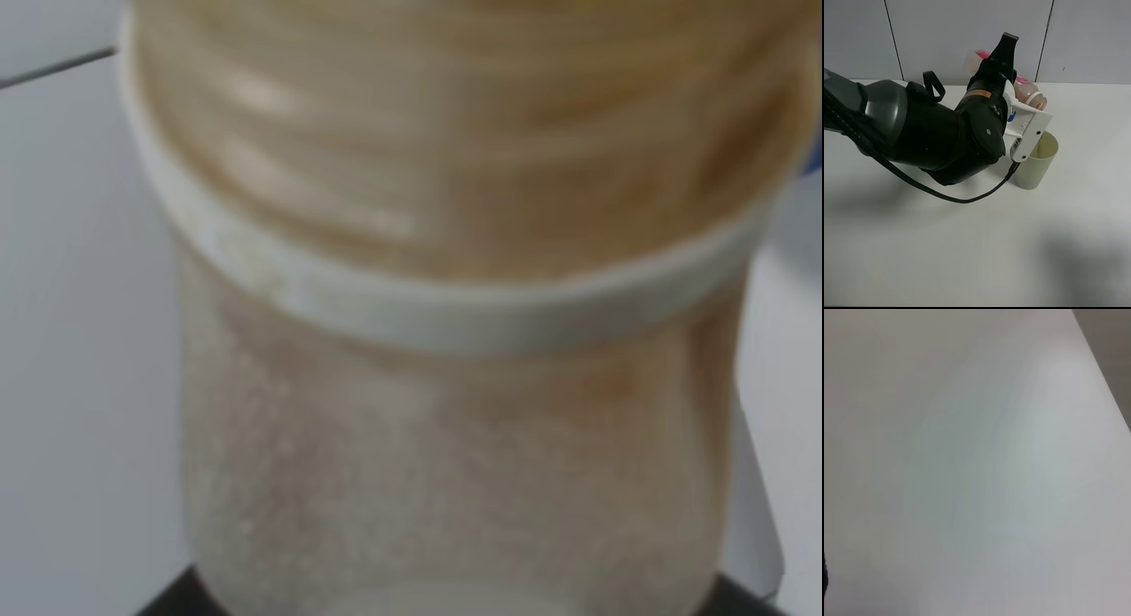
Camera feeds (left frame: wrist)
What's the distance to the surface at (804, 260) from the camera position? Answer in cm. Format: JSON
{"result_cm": 31.3}
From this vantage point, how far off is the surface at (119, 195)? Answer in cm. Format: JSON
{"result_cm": 36.3}
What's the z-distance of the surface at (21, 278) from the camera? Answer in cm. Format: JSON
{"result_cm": 35.2}
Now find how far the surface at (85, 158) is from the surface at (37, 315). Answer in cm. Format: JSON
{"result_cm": 7.4}
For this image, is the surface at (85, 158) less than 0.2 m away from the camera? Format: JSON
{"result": false}
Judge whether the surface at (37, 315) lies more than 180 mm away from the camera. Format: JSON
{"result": true}
